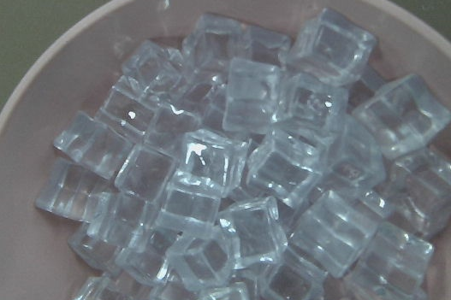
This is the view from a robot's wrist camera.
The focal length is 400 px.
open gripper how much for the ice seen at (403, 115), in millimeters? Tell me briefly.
26 mm
